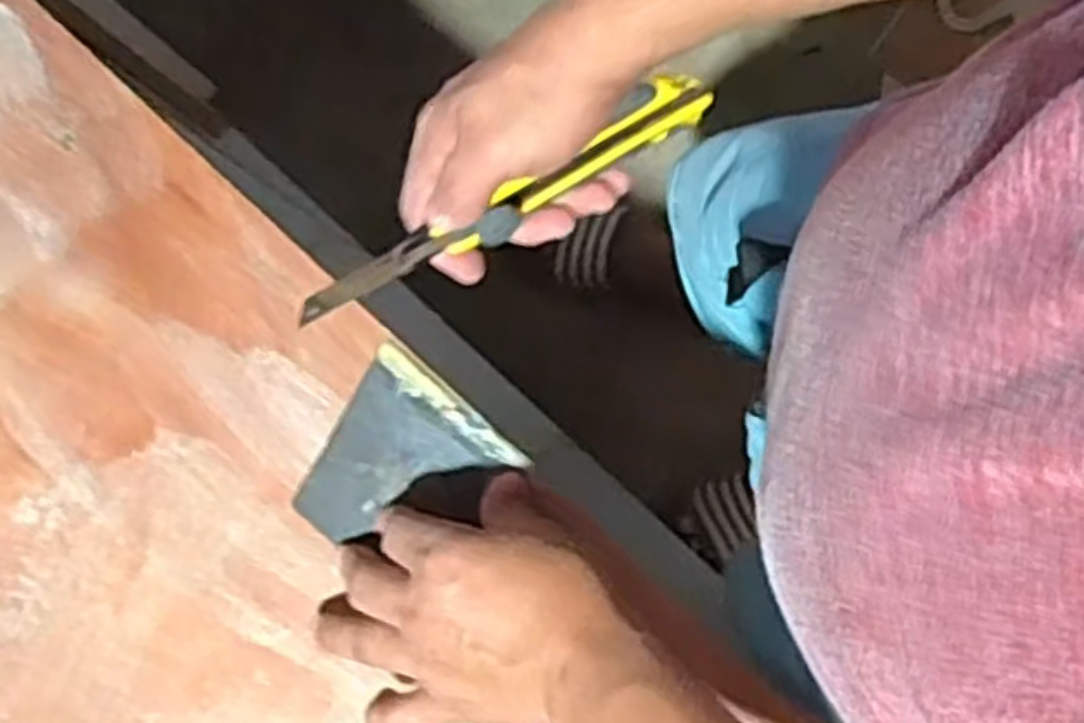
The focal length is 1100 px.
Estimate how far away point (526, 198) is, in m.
0.494
